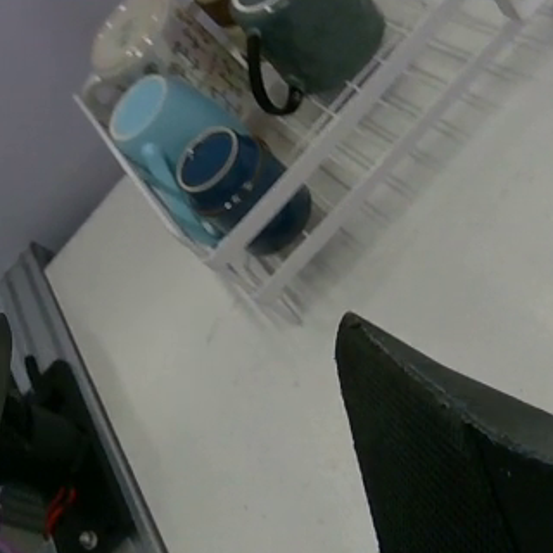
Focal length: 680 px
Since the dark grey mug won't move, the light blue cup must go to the right in the image to meet it.
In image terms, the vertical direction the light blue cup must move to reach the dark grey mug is up.
